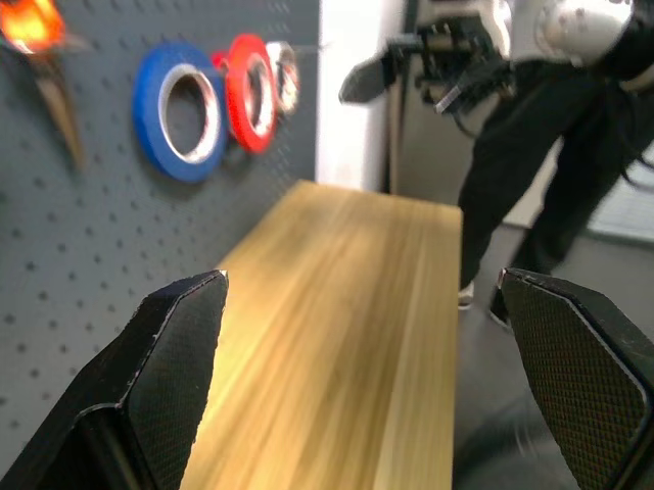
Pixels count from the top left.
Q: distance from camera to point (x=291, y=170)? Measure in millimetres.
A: 654mm
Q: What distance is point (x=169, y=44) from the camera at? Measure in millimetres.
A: 308mm
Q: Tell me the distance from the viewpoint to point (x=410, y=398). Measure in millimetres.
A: 348mm
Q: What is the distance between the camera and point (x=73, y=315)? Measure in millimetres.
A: 290mm
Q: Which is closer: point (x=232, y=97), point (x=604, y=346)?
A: point (x=604, y=346)
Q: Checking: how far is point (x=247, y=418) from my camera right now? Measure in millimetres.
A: 321mm
